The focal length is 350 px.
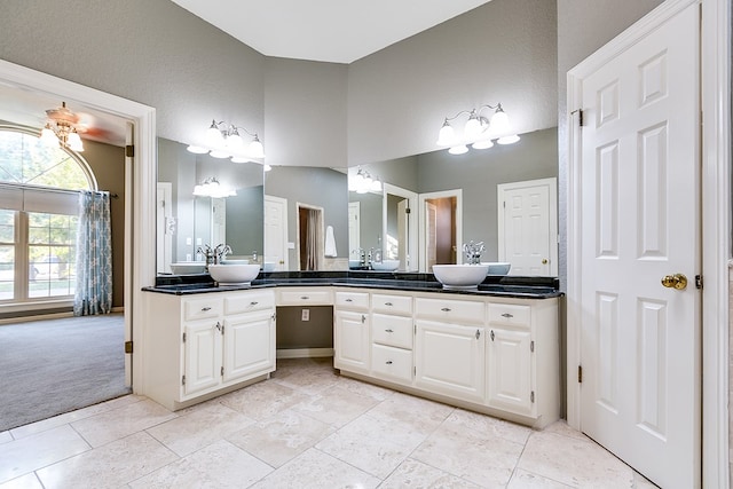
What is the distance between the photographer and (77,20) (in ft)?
7.51

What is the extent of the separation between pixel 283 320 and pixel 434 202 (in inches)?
74.2

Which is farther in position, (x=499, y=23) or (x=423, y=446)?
(x=499, y=23)

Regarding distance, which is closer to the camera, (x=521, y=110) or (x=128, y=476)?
(x=128, y=476)

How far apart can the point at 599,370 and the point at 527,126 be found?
1689 millimetres

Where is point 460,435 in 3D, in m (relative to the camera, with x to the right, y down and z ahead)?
(0.54, 1.10, 2.03)

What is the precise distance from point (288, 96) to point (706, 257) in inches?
137

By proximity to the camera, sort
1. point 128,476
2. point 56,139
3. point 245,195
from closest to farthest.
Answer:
point 128,476 → point 245,195 → point 56,139

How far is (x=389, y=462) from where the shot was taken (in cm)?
177

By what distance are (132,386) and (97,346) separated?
171 cm

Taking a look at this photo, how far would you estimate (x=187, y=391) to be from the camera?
2338mm

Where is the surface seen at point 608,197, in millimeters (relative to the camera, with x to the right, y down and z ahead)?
(1304, -253, 1901)

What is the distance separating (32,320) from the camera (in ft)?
17.5

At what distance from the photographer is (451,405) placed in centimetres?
243

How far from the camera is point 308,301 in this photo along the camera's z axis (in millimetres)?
3102

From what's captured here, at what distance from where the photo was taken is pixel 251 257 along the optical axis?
3.41m

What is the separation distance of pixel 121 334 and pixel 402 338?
12.6 feet

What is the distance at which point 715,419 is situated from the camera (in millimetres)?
1371

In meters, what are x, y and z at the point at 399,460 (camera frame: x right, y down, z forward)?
(0.16, 1.09, 1.78)

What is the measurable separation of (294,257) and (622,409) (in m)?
2.76

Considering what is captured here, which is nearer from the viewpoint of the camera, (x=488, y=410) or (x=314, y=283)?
(x=488, y=410)

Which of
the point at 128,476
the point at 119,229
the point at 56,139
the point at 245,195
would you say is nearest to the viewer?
the point at 128,476

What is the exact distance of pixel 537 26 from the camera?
2.54m
